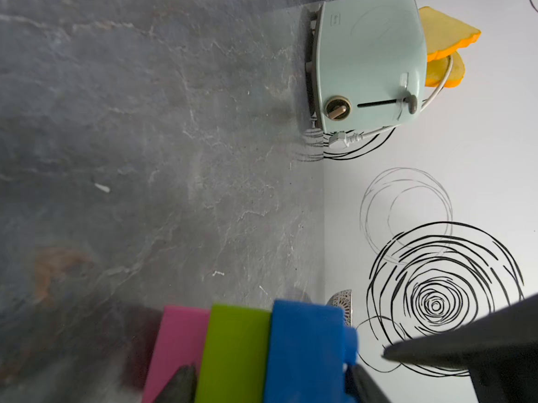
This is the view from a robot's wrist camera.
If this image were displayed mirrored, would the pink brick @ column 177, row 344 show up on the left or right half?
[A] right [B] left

A

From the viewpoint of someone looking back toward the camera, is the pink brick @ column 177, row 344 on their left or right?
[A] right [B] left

A

